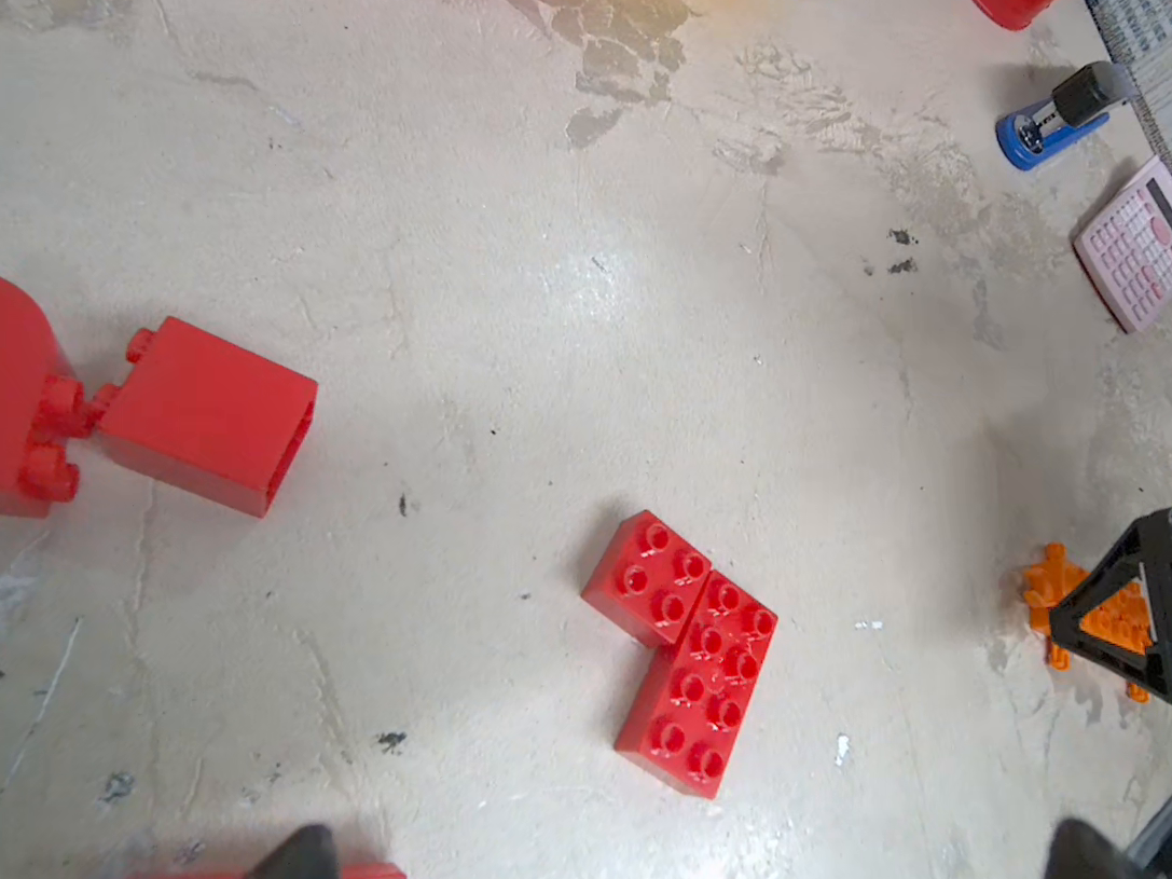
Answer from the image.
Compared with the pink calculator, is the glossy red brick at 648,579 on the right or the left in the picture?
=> Left.
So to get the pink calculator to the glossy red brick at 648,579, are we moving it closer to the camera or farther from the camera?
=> Closer.
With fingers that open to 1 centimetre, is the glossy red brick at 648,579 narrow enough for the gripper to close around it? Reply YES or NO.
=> NO.
